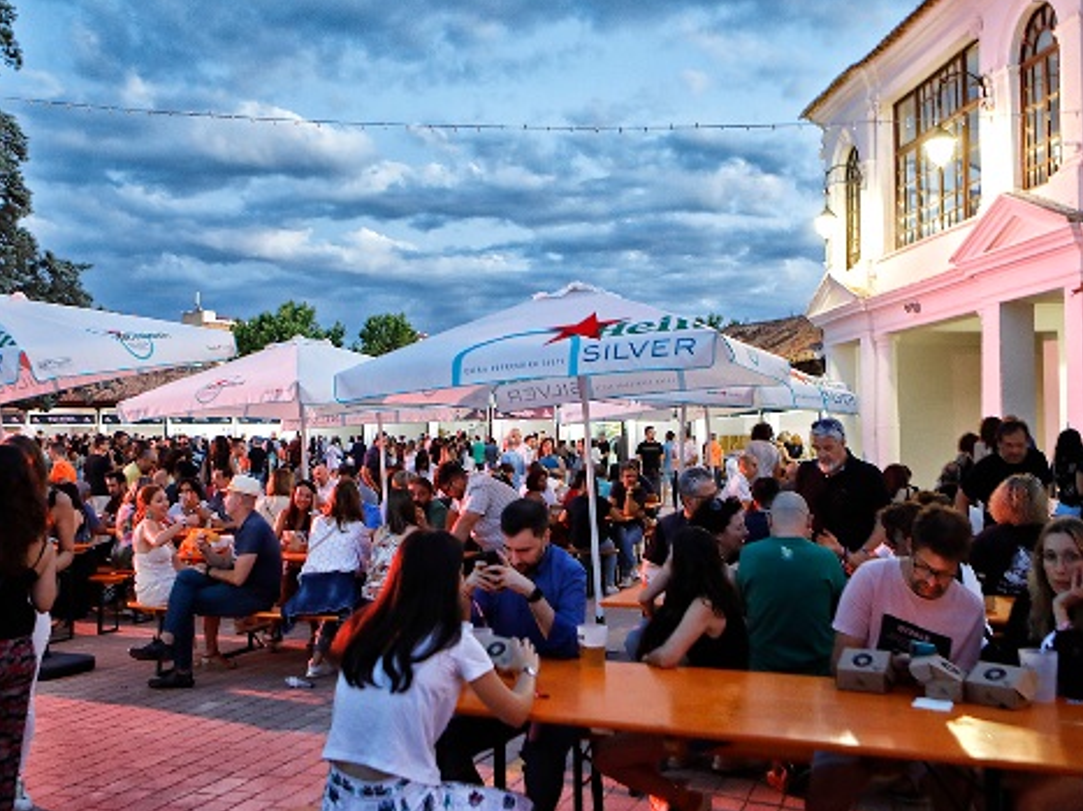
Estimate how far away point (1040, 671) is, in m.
3.670
